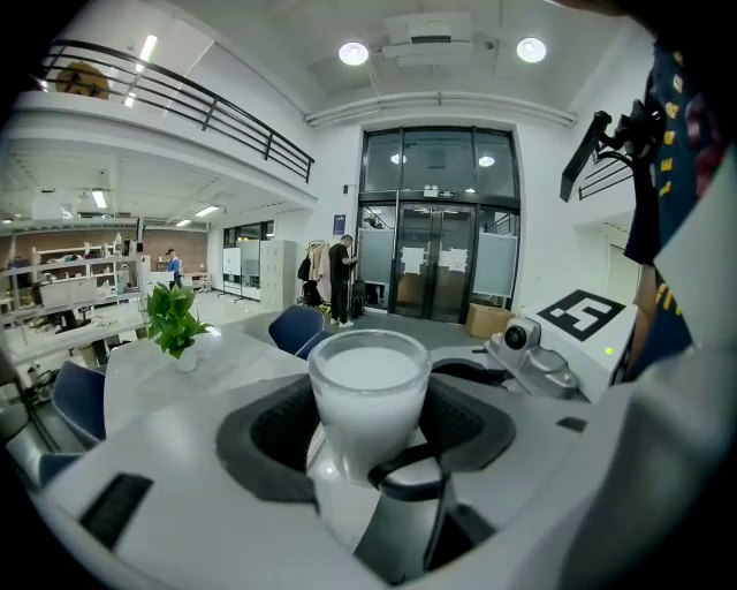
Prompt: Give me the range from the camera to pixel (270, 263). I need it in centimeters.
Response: approx. 388.7 centimeters

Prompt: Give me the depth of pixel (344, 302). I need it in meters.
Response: approx. 2.841 meters

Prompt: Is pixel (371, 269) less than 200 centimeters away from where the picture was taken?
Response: no

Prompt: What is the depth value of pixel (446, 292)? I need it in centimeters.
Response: approx. 342.8 centimeters

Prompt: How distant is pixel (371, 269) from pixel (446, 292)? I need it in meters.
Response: approx. 1.683 meters

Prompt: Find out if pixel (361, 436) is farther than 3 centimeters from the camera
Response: yes

